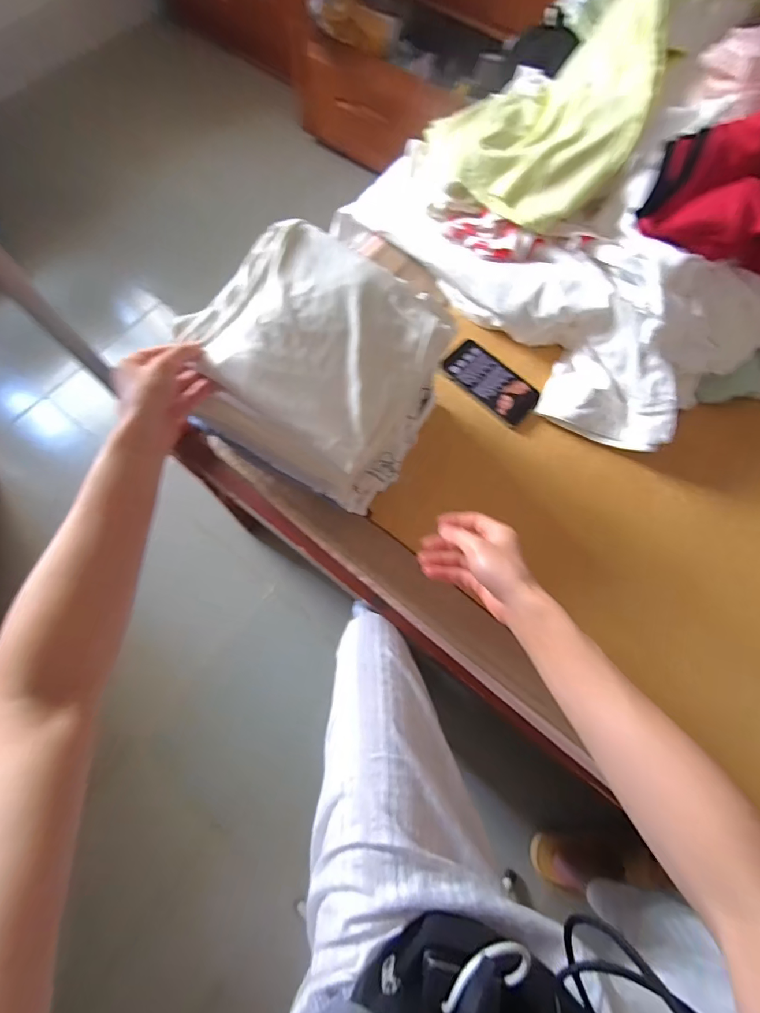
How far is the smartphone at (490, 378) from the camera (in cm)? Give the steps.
Opposite edges: (452, 351), (530, 413)
Real span across the view ≈ 14.7 cm
Apparent span = √((530 − 452)² + (413 − 351)²) = 100 px
Focal length ≈ 440 px
Depth = focal length × real span / apparent span = 440 × 14.7 / 100 = 64.7 cm
